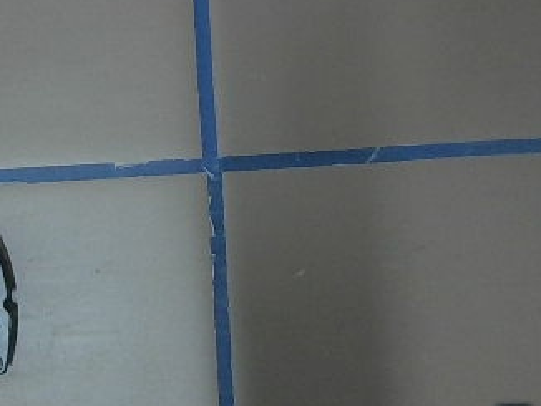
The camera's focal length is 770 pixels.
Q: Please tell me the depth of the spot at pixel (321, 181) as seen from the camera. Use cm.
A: 50.3 centimeters
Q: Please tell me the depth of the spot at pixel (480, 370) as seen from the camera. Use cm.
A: 52.7 centimeters
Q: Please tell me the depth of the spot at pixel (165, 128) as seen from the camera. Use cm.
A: 48.9 centimeters
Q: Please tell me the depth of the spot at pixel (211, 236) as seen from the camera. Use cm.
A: 50.0 centimeters
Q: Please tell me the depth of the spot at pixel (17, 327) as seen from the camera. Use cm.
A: 49.3 centimeters
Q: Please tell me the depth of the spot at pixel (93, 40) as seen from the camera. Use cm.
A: 47.8 centimeters
